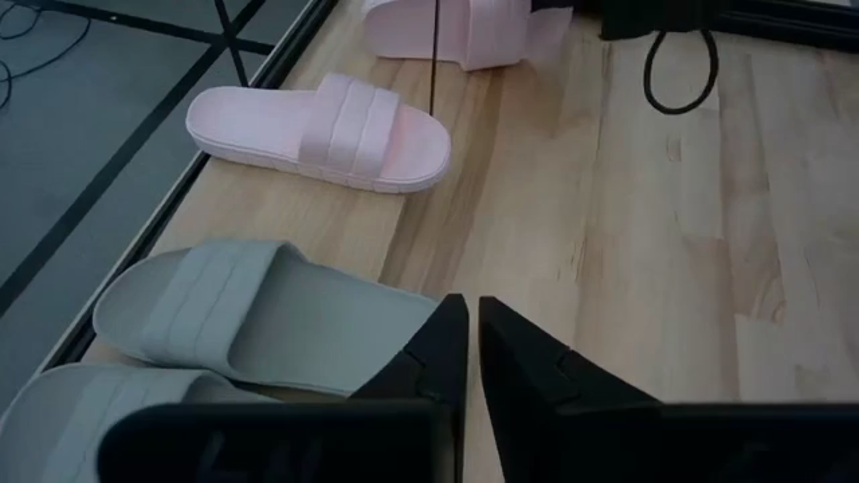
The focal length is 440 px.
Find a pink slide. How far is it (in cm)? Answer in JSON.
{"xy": [338, 134], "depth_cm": 37.4}
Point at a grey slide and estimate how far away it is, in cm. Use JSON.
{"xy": [224, 306], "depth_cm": 27.8}
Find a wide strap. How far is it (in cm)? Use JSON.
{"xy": [353, 113], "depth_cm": 38.4}
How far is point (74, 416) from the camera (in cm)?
24.9
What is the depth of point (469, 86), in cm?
54.8
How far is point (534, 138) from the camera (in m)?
0.50
